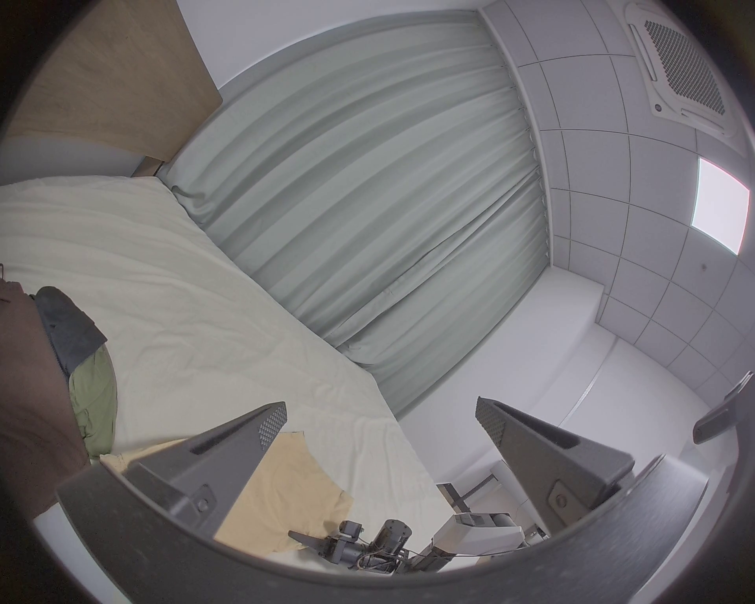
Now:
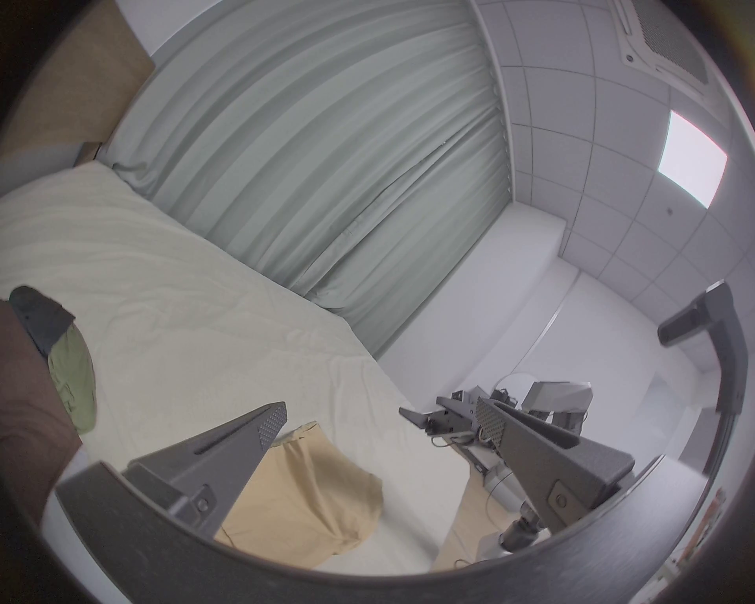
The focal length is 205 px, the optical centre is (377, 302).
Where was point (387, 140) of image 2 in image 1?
[433, 205]
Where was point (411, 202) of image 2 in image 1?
[452, 266]
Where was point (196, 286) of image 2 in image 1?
[236, 327]
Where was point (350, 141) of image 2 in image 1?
[400, 204]
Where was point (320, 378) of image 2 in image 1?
[343, 440]
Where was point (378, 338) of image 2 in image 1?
[403, 397]
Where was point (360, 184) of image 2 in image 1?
[405, 246]
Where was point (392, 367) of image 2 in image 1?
[413, 430]
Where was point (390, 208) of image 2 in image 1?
[432, 271]
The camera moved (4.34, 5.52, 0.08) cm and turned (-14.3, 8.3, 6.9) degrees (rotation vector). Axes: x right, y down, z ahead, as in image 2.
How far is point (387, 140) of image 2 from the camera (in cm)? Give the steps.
Same point in image 1: (433, 205)
Lens distortion: too large to triangulate
Depth ≈ 108.5 cm
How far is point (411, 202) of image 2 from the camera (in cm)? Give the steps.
Same point in image 1: (452, 266)
Lens distortion: small
With the camera's turn undone = (452, 266) rotated by (14.3, -8.3, -6.9) degrees = (416, 205)
Disparity in x = 416 - 411 = 5 px, too small to triangulate
Depth ≈ 145.4 cm
